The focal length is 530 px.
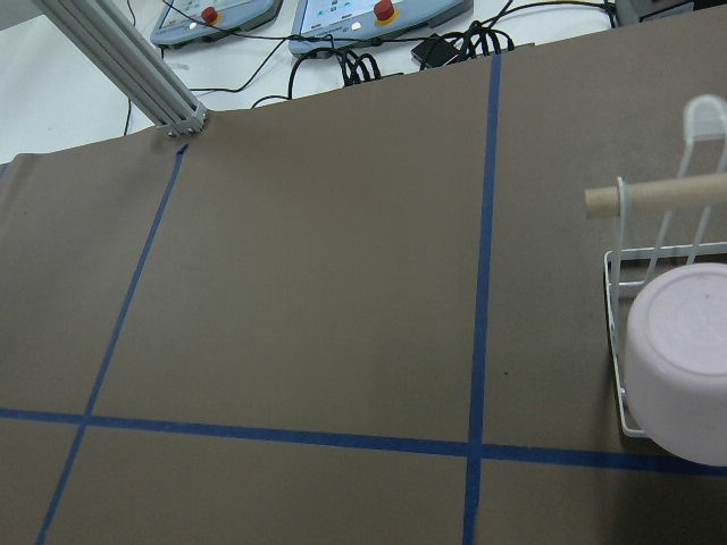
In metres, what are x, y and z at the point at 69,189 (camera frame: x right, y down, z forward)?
(-0.421, -0.117, 0.749)

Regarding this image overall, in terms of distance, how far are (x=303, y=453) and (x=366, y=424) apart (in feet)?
0.187

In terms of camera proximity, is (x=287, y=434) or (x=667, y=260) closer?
(x=667, y=260)

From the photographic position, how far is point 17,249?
728mm

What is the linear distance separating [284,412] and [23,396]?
0.339 metres

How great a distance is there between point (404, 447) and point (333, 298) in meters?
0.152

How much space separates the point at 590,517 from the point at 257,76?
2.644 ft

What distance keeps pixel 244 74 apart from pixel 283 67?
8.1 centimetres

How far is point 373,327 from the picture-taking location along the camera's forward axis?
0.451m

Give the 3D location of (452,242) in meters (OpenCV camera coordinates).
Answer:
(0.077, -0.025, 0.460)

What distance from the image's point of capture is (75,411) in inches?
21.21

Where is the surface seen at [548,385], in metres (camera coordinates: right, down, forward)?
(0.130, 0.082, 0.374)

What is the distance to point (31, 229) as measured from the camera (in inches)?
29.10

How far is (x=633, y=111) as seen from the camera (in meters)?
0.452

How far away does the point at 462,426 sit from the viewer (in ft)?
1.256

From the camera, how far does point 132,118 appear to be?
985 millimetres

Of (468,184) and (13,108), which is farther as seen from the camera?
(13,108)

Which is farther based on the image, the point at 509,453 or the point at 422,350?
the point at 422,350

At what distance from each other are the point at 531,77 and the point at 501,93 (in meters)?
0.031

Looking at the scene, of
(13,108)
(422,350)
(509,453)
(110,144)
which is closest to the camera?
(509,453)

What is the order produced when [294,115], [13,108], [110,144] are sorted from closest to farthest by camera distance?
[294,115]
[110,144]
[13,108]

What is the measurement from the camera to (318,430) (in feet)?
1.396

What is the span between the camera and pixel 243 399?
467 mm
